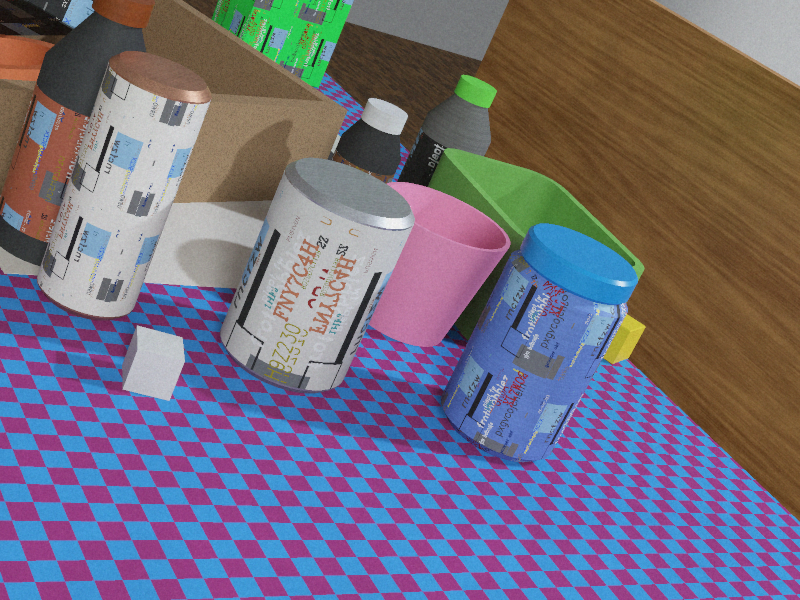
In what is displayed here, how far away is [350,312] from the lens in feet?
2.205

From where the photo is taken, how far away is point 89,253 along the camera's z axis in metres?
0.648

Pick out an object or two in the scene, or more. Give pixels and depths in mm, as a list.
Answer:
- can (122,185): 633 mm

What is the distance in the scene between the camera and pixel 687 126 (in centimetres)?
125.2

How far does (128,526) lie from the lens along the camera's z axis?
530mm

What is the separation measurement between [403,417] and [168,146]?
20.2 cm

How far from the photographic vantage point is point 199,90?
0.632 m

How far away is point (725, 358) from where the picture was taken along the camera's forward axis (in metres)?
1.183

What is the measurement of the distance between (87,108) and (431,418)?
0.254 meters

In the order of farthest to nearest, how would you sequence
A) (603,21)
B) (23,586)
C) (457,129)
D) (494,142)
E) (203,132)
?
(494,142)
(603,21)
(457,129)
(203,132)
(23,586)

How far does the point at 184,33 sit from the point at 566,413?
19.04 inches

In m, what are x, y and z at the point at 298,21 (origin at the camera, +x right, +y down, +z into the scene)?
(-0.096, -0.262, 1.204)

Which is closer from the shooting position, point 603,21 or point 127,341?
point 127,341

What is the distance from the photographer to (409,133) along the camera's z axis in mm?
4936

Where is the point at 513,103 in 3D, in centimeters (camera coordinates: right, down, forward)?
(13.0, -22.5, 146.6)

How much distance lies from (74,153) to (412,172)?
1.200ft

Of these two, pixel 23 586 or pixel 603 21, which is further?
pixel 603 21

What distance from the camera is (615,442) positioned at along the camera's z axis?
80.2cm
